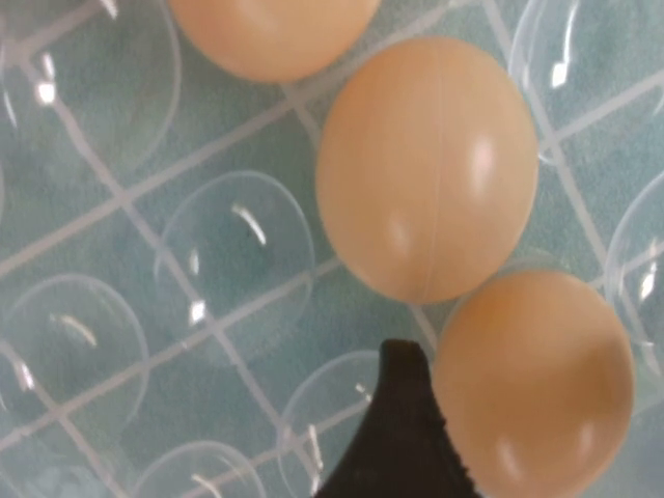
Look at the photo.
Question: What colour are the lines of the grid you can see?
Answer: White or pale grey

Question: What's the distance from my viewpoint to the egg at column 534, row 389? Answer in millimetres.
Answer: 127 mm

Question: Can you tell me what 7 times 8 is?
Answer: 56

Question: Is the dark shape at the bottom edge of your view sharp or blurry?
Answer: Blurry

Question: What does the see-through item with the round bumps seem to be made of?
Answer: Clear plastic

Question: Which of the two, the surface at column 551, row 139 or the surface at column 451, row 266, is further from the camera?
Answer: the surface at column 551, row 139

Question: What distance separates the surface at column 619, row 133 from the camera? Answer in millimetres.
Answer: 153 mm

